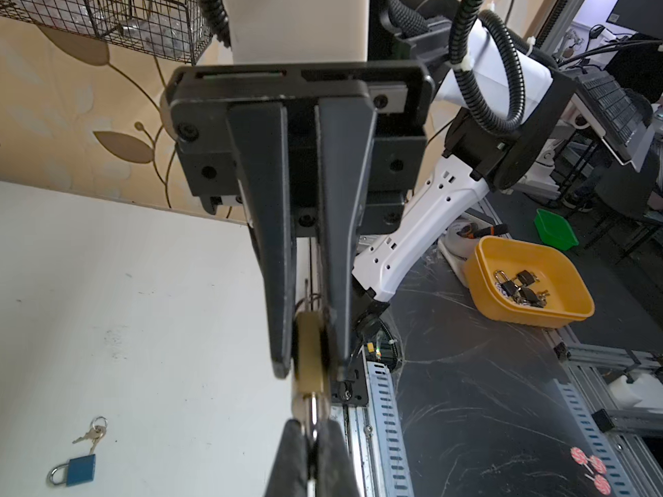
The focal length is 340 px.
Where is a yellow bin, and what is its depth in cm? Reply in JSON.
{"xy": [500, 254], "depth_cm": 75.9}
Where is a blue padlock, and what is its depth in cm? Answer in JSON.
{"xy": [79, 468], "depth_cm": 37.5}
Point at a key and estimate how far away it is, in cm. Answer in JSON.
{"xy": [99, 424], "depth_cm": 41.4}
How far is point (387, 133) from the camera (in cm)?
13.7
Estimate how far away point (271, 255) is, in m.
0.096
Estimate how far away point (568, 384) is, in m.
0.634
